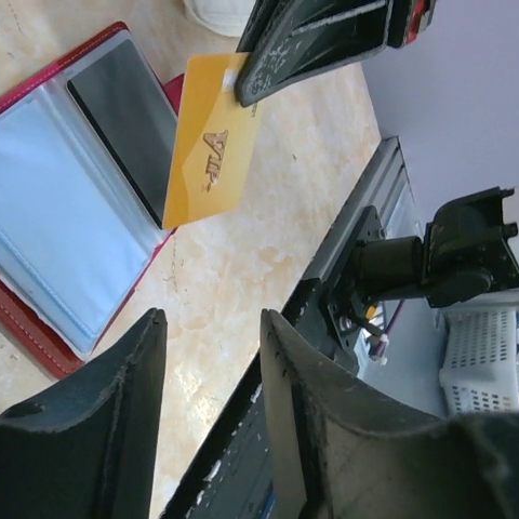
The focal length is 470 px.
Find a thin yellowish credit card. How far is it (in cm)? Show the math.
Location: (218, 124)
Edges: (204, 217), (229, 54)
Size in the image = √((229 − 204)² + (217 − 54)²) = 165 px
Physical size ≈ 7.9 cm
Distance = focal length × physical size / size in the image = 470 × 7.9 / 165 = 22.5 cm
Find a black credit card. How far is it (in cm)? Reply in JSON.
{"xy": [117, 91], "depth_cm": 22.9}
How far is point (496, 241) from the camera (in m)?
0.377
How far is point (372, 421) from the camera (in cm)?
6.4
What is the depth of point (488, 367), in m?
0.690
